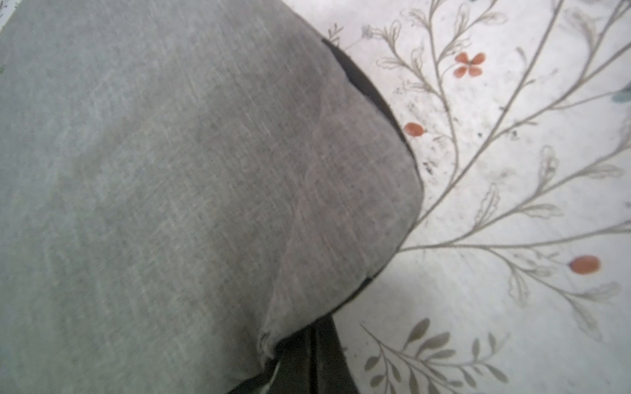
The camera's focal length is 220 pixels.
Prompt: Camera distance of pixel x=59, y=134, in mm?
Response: I'd estimate 91 mm.

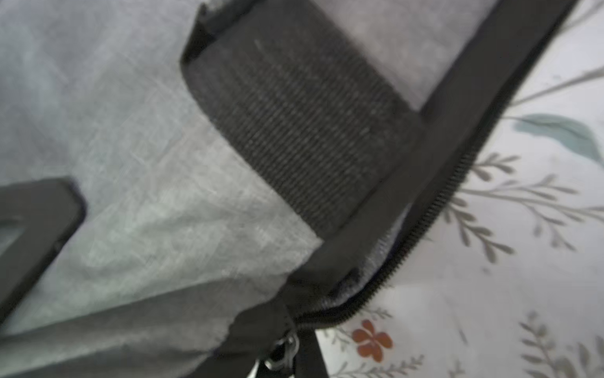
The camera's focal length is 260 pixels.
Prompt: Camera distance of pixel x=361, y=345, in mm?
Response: I'd estimate 108 mm.

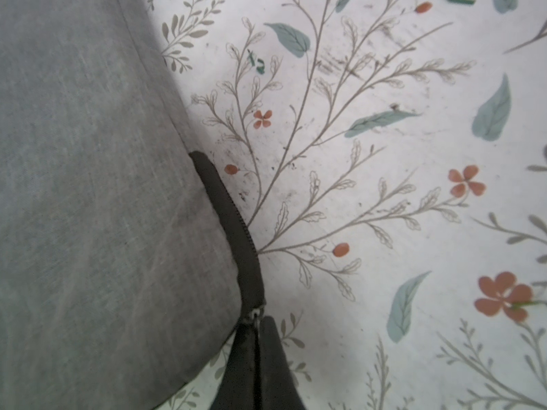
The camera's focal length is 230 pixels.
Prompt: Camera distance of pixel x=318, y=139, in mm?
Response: I'd estimate 125 mm.

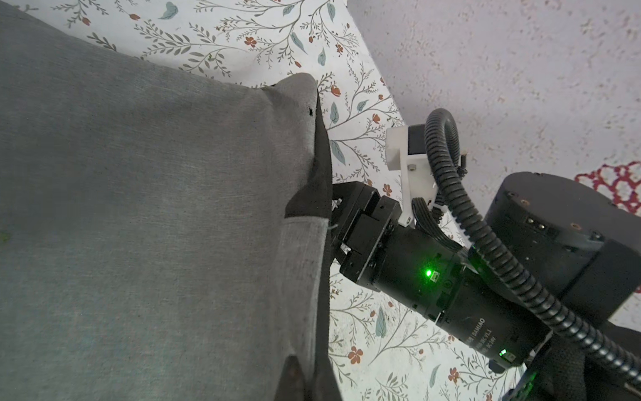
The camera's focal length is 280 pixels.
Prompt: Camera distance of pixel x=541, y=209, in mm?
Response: I'd estimate 138 mm.

